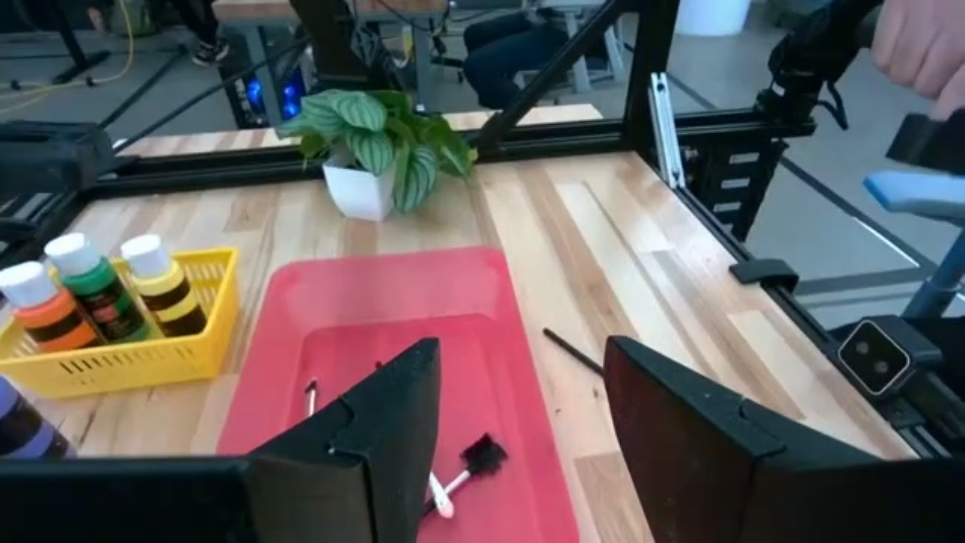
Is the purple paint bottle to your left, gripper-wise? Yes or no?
Yes
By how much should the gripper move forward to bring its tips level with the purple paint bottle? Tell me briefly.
Roughly 13.4 cm.
